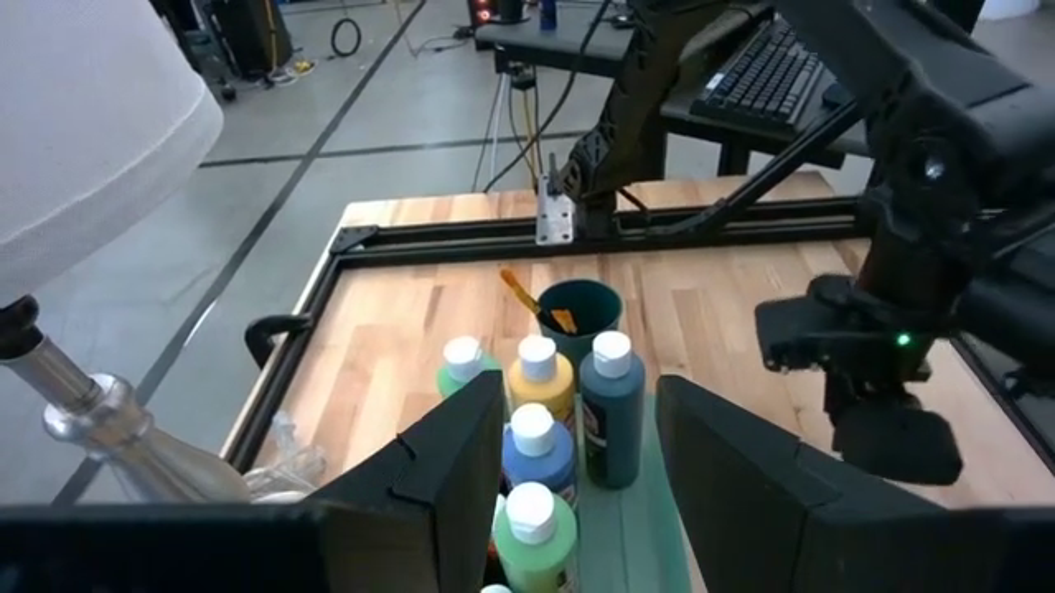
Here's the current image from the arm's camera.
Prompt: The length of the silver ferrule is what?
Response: 38mm

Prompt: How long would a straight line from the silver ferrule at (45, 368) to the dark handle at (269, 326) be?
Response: 391mm

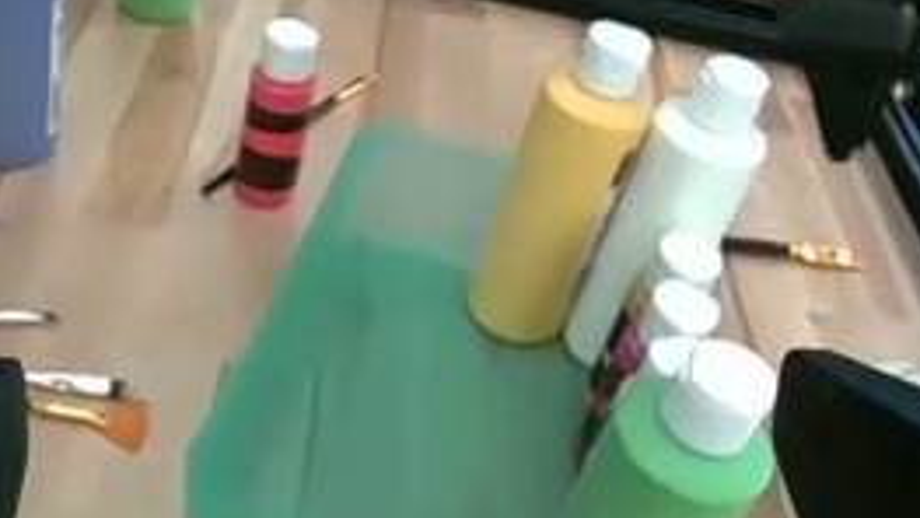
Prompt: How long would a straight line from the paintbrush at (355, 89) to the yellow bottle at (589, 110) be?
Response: 259mm

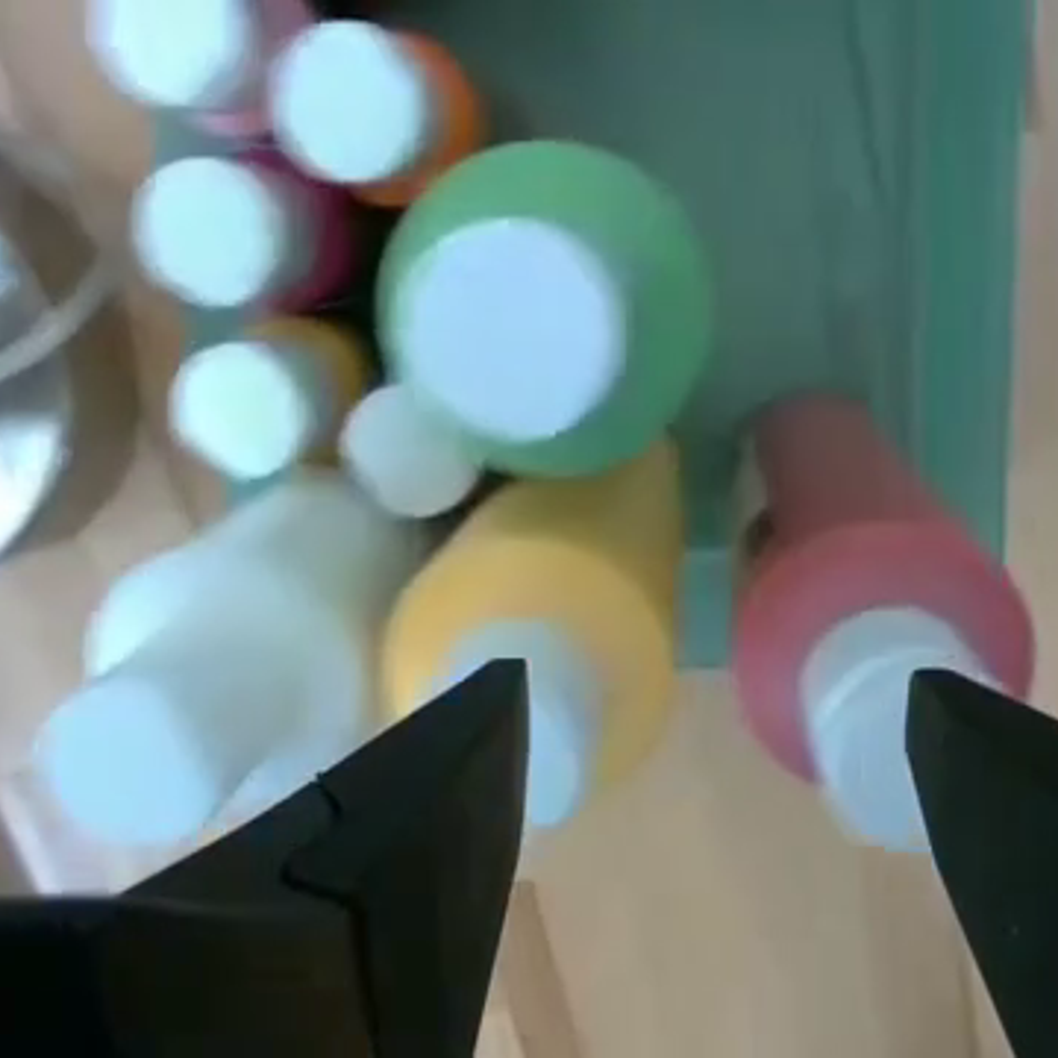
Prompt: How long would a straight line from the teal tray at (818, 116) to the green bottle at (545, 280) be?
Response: 173mm

